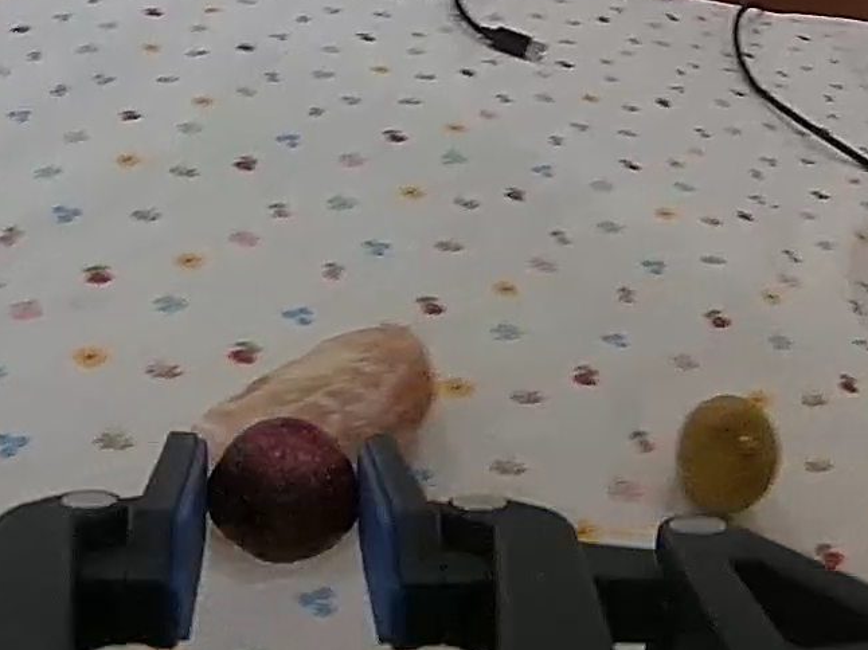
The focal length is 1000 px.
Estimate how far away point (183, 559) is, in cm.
10.7
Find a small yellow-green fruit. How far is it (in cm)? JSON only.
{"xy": [727, 442], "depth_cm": 20.9}
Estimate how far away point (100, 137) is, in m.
0.318
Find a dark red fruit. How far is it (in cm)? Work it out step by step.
Pixel: (280, 485)
Edges: (234, 542), (335, 440)
Span in pixels = √((335 - 234)² + (542 - 440)²) = 144 px
True span ≈ 2.1 cm
Depth = focal length · true span / span in pixels = 1000 · 2.1 / 144 = 14.6 cm
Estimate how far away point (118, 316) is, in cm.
24.7
